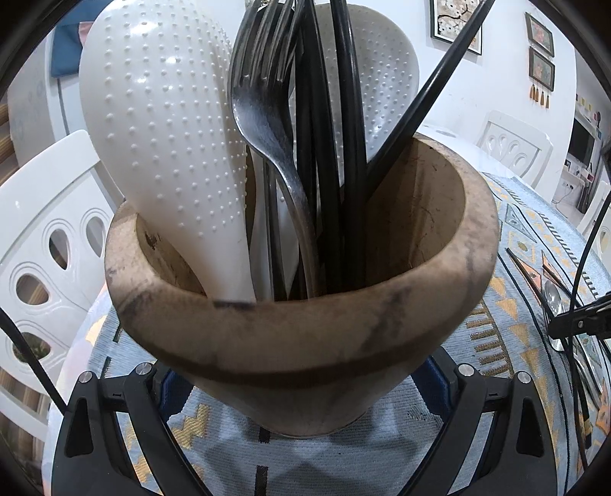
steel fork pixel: (264, 111)
